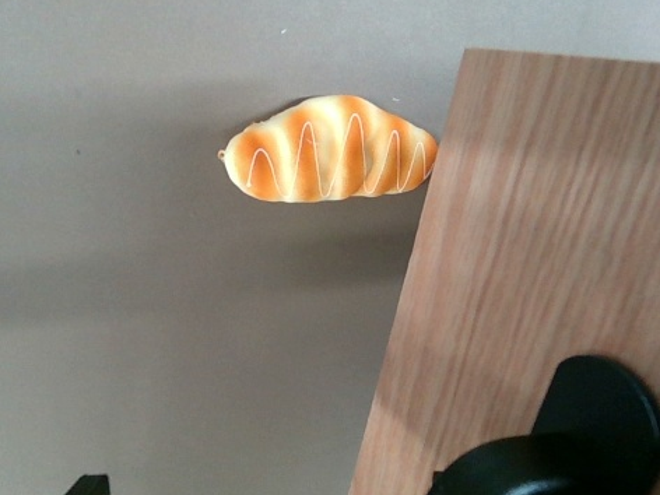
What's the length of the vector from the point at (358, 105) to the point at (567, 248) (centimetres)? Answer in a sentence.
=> Between the point at (358, 105) and the point at (567, 248), the distance is 20.8 centimetres.
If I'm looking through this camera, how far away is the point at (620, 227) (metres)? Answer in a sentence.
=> The point at (620, 227) is at a depth of 0.124 metres.
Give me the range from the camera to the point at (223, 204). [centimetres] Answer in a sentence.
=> The range from the camera to the point at (223, 204) is 34.2 centimetres.
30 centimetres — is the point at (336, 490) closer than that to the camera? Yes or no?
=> no
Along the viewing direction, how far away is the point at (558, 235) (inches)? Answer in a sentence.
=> The distance between the lens and the point at (558, 235) is 5.5 inches.
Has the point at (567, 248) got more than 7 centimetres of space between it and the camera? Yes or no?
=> yes
